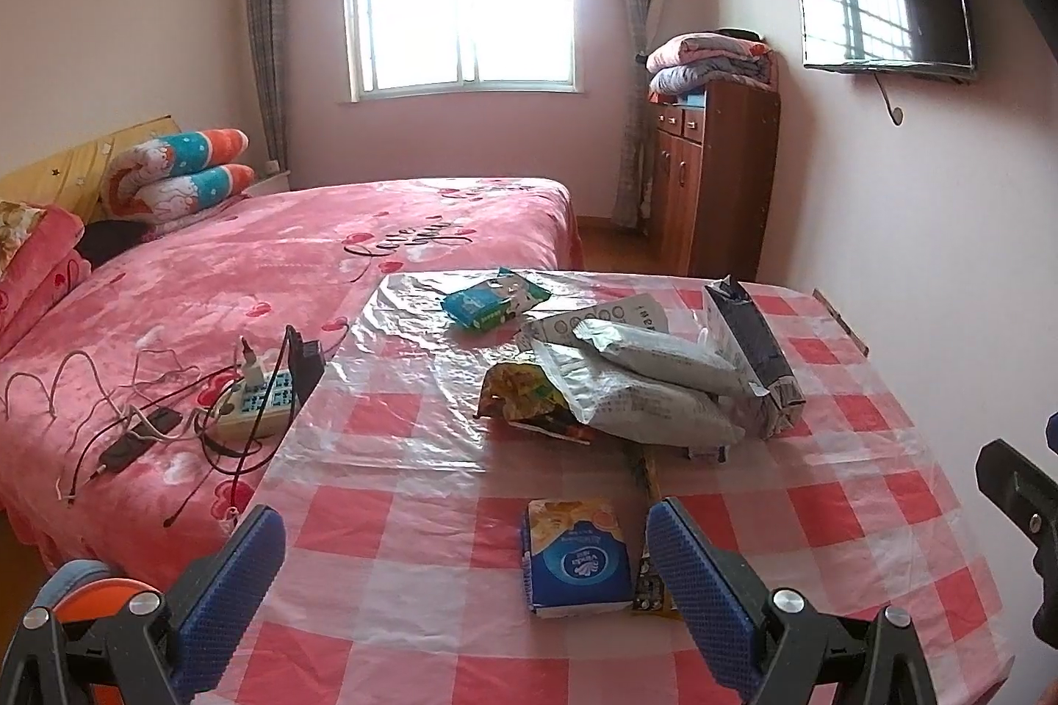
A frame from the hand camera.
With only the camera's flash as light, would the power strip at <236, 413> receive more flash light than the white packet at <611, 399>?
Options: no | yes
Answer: no
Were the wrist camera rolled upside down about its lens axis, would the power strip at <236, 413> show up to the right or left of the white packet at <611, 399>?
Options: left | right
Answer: right
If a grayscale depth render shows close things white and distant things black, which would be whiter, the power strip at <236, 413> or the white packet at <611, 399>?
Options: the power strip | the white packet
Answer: the white packet
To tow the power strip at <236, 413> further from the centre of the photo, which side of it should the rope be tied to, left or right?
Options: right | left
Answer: left
